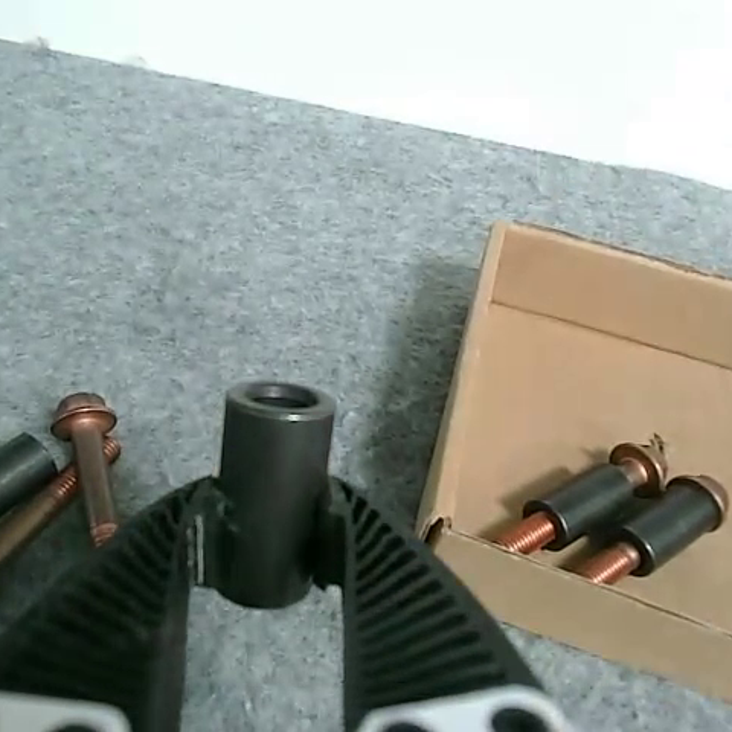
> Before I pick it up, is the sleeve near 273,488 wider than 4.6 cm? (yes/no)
no
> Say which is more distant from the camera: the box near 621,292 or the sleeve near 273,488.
My answer is the box.
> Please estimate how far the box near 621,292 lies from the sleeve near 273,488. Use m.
The distance is about 0.221 m.
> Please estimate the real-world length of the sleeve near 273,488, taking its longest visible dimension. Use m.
Maybe 0.042 m.
